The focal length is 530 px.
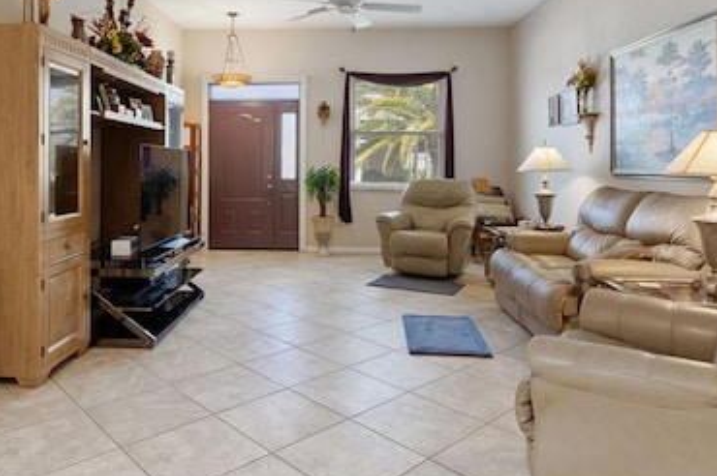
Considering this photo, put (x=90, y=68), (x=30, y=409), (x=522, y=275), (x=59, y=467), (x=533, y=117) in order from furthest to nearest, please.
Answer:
(x=533, y=117)
(x=522, y=275)
(x=90, y=68)
(x=30, y=409)
(x=59, y=467)

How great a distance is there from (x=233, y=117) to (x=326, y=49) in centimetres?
157

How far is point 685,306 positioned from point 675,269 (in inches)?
38.1

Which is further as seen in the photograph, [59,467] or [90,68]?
[90,68]

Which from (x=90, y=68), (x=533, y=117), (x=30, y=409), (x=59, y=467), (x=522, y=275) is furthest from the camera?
(x=533, y=117)

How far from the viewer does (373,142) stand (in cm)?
722

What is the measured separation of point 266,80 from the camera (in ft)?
22.8

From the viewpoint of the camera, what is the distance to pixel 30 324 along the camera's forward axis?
2740 millimetres

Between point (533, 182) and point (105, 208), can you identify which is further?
point (533, 182)

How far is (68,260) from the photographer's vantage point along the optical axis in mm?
3026

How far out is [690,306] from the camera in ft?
7.56

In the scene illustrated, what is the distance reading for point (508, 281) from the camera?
414 centimetres

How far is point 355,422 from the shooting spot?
2648 mm

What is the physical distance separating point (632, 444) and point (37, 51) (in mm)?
3008

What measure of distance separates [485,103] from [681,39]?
3.53 meters

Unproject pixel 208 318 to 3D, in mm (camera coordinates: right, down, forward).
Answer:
(-1186, 608, 4158)

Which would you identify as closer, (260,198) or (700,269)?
(700,269)

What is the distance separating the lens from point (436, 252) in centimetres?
563

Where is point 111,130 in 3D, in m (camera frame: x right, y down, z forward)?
(-1.97, -0.86, 3.98)

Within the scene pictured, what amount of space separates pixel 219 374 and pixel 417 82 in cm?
508

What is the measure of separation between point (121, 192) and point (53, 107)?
1188 mm

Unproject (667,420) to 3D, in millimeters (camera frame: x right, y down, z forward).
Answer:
(864, 503, 1711)

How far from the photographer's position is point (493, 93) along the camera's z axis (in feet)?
23.5
